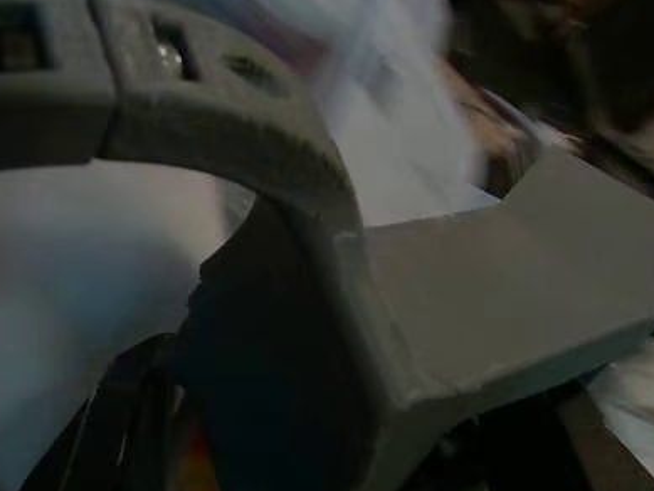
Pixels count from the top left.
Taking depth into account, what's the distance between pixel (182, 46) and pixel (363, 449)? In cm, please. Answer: About 4.4 centimeters.
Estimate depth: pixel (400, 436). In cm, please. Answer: Around 7.1 centimeters.
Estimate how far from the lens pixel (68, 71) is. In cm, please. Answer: It's about 5.4 centimeters away.
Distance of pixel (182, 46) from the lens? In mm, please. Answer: Somewhere near 64 millimeters.
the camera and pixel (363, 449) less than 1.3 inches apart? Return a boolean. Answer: false
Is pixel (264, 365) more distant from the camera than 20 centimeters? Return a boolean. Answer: false
